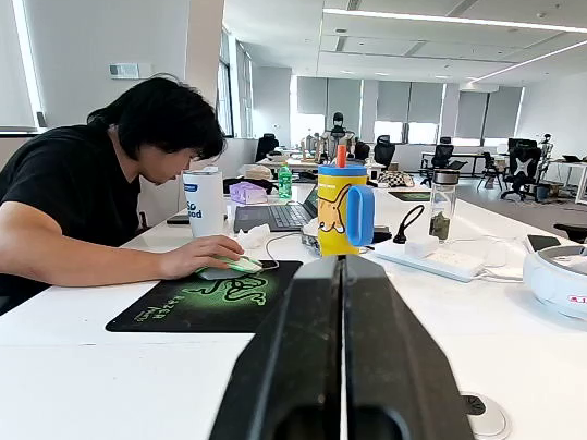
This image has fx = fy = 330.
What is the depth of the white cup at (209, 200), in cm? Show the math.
Real size ≈ 8.3 cm
Endpoints: (187, 204), (223, 199)
Apparent size = √((223 - 187)² + (204 - 199)²) = 36 px
Distance = focal length · real size / apparent size = 330 · 8.3 / 36 = 76.1 cm
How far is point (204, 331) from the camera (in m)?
0.438
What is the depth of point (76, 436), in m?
0.278
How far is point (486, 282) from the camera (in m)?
0.628
